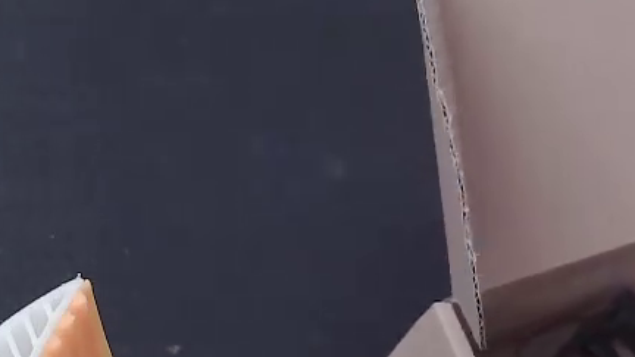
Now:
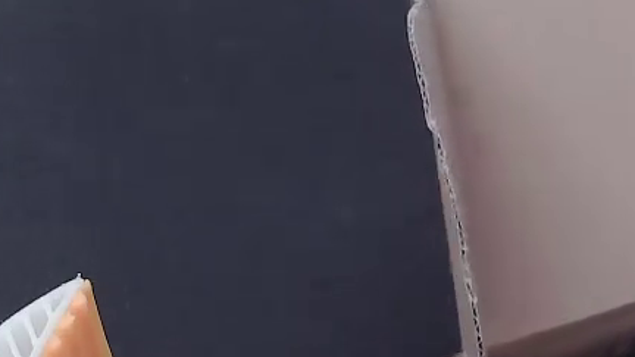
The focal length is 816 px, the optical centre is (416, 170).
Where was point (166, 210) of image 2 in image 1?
[167, 165]
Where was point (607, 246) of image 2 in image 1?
[591, 191]
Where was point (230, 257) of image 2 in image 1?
[227, 209]
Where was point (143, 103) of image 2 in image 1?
[145, 64]
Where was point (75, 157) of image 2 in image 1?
[79, 115]
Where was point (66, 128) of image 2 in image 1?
[71, 87]
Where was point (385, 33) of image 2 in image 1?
out of view
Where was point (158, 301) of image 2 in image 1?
[157, 251]
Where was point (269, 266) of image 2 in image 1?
[266, 218]
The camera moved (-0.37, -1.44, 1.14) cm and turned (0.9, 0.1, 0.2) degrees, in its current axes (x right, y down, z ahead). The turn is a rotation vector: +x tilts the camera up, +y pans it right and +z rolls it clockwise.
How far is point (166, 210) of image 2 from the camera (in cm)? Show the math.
Match in image 1: (167, 165)
Lens distortion: too large to triangulate
Estimated depth ≈ 34.0 cm
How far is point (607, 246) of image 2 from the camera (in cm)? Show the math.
Match in image 1: (591, 191)
Lens distortion: too large to triangulate
Estimated depth ≈ 27.3 cm
